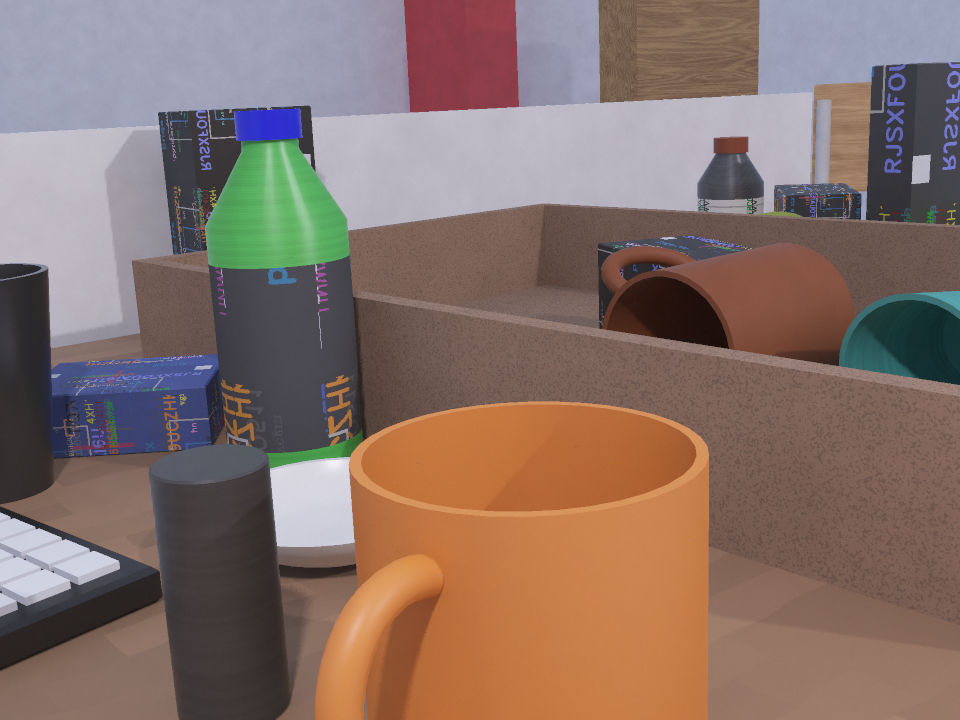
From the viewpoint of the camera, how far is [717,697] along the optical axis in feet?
1.023

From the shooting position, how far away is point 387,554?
0.251 metres

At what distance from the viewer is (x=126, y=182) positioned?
85.4cm

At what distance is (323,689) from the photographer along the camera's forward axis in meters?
0.218

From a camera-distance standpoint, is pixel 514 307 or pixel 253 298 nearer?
pixel 253 298

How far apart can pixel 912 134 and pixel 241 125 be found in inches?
20.36

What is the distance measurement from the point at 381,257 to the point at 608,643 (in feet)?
2.093

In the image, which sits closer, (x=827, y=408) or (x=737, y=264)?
(x=827, y=408)

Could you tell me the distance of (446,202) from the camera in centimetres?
105.4

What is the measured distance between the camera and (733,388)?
39.3 centimetres

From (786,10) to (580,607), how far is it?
4.700 metres

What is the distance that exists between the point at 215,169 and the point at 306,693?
0.550m

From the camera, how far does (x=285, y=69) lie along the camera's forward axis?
12.391ft

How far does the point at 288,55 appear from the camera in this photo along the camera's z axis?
3.771m

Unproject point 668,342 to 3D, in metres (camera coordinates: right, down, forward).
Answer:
(0.073, -0.007, 0.421)

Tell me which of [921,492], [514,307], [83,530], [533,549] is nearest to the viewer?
[533,549]

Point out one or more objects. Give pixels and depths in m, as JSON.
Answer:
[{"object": "box", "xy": [136, 405], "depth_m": 0.553}]

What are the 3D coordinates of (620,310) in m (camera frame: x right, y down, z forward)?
(0.073, -0.026, 0.564)
